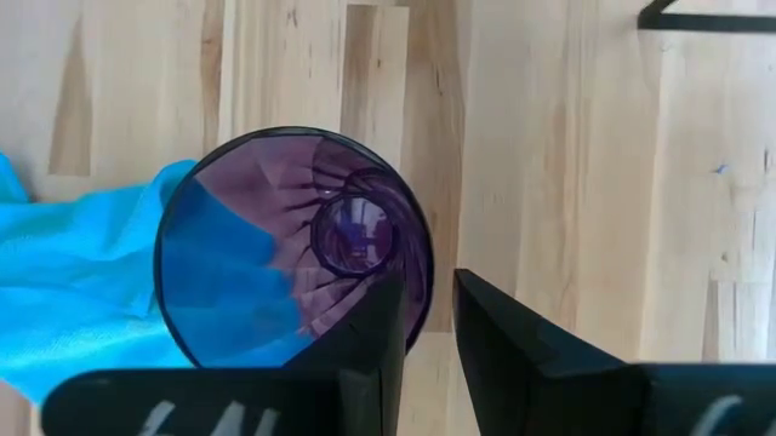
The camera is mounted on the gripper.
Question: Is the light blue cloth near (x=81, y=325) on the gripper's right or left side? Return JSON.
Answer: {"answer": "left"}

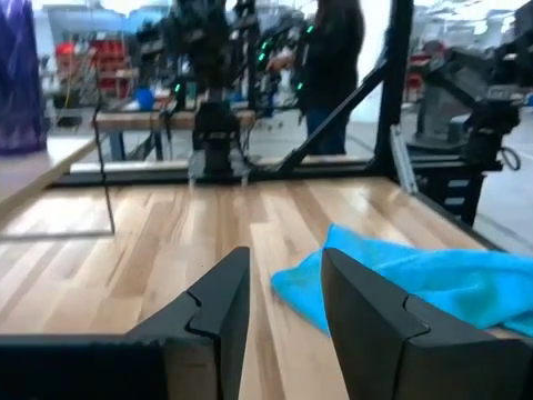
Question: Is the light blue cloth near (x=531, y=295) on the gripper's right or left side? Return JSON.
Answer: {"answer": "right"}

